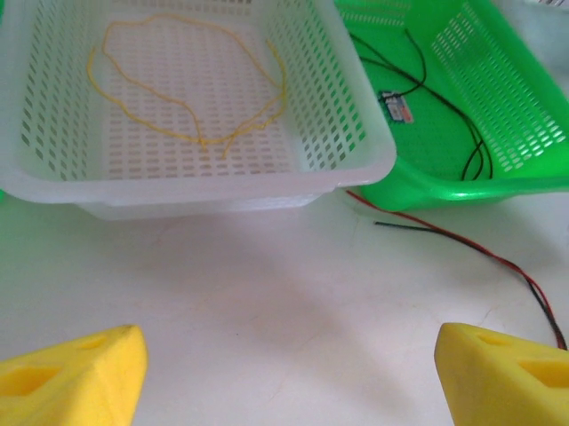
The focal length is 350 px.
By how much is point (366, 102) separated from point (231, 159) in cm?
13.9

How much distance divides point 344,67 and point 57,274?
0.952 feet

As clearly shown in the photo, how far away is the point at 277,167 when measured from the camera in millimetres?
356

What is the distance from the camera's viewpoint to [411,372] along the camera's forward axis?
0.294m

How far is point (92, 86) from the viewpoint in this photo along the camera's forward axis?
0.334m

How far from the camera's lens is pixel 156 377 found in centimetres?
24.6

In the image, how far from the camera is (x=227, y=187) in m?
0.214

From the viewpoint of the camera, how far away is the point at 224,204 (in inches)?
11.22

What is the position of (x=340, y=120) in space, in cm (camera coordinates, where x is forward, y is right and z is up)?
(31.3, 4.9, 8.3)

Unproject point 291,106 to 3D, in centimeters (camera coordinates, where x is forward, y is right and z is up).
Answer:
(38.7, 0.7, 11.7)

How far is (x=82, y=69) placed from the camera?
1.053ft

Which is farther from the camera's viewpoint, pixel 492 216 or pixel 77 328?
pixel 492 216

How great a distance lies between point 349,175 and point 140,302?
0.185m

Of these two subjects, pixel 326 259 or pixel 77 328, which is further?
pixel 326 259

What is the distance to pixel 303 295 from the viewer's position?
0.996 feet

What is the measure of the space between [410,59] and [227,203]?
394 mm
